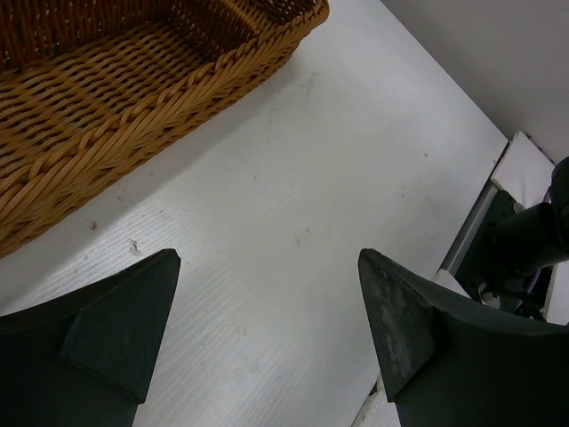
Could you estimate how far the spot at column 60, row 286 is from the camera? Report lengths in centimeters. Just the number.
19

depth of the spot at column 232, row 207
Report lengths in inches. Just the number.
10

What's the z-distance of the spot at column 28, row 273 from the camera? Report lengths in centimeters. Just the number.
18

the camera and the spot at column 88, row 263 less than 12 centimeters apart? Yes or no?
No

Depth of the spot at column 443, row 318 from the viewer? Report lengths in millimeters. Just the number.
73

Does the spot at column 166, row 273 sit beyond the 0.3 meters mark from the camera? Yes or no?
No

